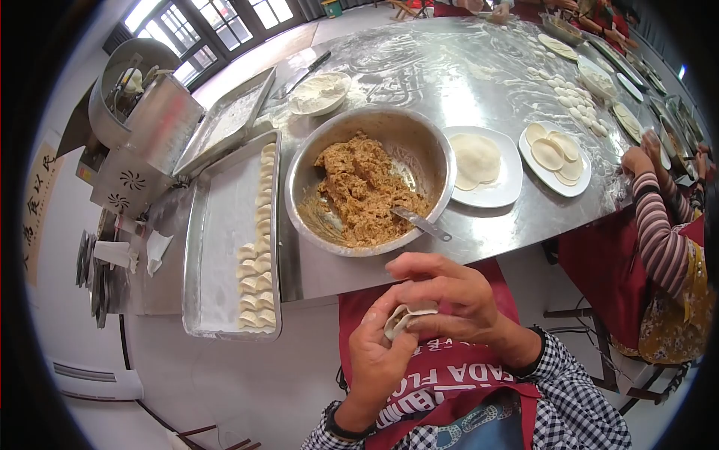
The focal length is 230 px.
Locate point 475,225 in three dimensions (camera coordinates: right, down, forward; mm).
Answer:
(176, -14, 368)

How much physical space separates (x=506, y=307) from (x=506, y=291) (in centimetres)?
4.2

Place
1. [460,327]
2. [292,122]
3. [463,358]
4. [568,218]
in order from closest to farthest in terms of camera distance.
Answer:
1. [460,327]
2. [463,358]
3. [568,218]
4. [292,122]

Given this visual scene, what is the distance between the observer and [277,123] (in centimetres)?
53.6

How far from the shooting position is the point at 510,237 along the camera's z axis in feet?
1.146

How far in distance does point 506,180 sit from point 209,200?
0.739m

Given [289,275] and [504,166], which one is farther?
[289,275]

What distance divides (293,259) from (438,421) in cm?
39.4

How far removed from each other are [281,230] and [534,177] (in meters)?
0.523

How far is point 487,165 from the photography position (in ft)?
1.215

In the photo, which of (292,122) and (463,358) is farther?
(292,122)

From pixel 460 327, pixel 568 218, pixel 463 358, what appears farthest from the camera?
pixel 568 218

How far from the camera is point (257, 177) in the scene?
507 millimetres

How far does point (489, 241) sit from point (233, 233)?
21.52 inches

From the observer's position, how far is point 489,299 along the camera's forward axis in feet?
0.587

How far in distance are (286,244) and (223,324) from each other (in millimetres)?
255

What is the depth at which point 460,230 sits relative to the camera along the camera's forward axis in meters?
0.373

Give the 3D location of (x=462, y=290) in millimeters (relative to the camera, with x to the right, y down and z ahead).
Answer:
(75, 47, 178)

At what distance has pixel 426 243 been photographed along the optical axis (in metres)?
0.388

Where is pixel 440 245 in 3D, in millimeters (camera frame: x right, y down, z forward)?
(113, 20, 379)

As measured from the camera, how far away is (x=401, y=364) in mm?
179

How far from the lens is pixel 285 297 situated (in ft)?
1.402
